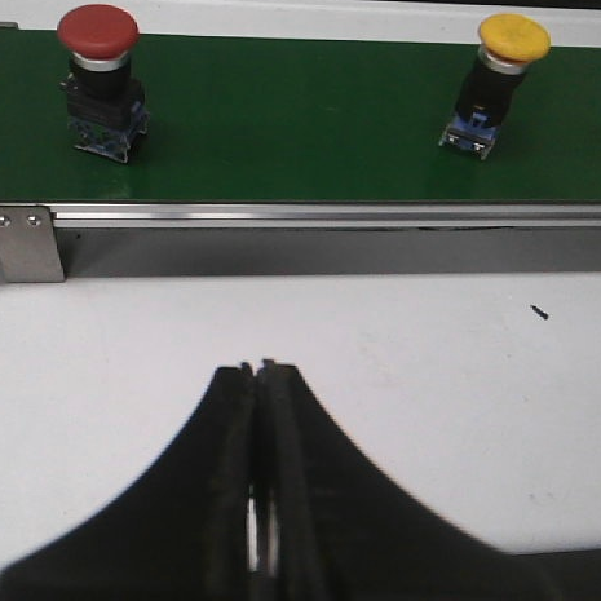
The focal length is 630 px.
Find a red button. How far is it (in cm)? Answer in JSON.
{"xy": [100, 31], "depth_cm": 30.4}
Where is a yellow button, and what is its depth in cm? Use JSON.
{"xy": [516, 38], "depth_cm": 33.4}
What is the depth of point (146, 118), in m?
0.362
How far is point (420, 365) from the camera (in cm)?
37.6
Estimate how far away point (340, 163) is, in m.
0.371
